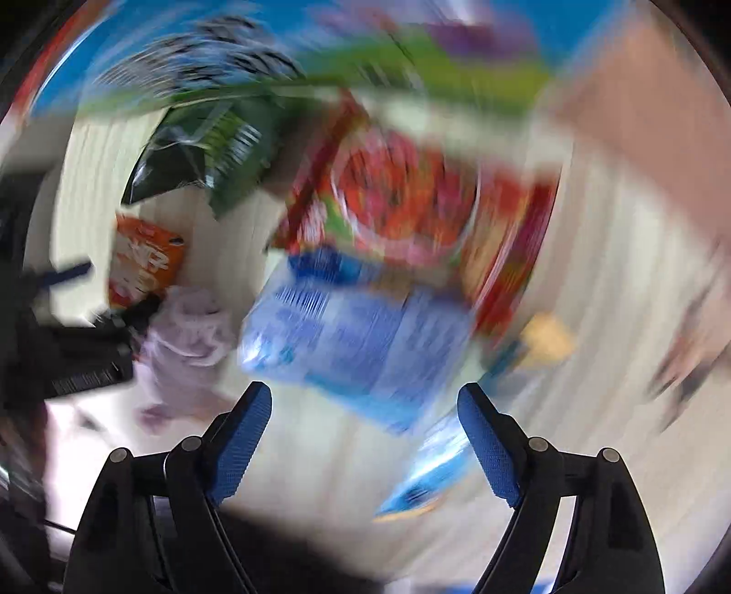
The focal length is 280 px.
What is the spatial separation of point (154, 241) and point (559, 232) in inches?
10.33

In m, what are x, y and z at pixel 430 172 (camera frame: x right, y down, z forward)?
(0.035, -0.071, 0.130)

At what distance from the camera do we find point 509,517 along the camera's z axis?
7.00 inches

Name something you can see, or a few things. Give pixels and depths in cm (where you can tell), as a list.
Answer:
- green bag (205, 151)
- orange bag (146, 265): 15.8 cm
- lilac cloth (187, 338): 15.2 cm
- blue-white tissue pack (346, 329)
- red snack bag (411, 201)

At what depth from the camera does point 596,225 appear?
4.62 inches

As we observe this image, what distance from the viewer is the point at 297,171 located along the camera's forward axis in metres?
0.143

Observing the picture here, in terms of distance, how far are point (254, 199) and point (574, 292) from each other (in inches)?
7.76

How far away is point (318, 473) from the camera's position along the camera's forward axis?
0.195m

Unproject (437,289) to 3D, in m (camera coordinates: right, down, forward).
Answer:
(0.039, -0.010, 0.144)

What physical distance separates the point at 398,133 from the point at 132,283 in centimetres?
20.3

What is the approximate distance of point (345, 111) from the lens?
12.8 centimetres

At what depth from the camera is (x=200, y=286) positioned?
0.569 feet

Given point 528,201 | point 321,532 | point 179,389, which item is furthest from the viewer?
point 321,532

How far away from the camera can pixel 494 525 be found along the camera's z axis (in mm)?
183

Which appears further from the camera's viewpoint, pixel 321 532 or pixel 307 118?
pixel 321 532

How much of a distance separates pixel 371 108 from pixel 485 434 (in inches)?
6.34

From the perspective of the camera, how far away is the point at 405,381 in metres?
0.122

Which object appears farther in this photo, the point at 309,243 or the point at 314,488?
the point at 314,488
